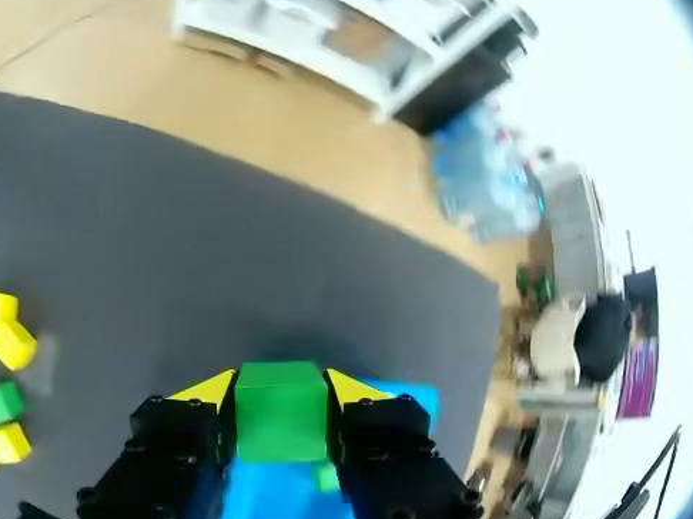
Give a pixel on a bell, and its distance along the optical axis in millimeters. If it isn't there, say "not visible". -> not visible
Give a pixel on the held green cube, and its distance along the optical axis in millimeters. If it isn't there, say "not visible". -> (280, 418), 95 mm
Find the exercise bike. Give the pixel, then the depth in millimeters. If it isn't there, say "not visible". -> not visible
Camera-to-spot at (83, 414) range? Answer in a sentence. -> The spot at (83, 414) appears at a camera distance of 155 mm.
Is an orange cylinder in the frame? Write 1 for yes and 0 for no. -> 0
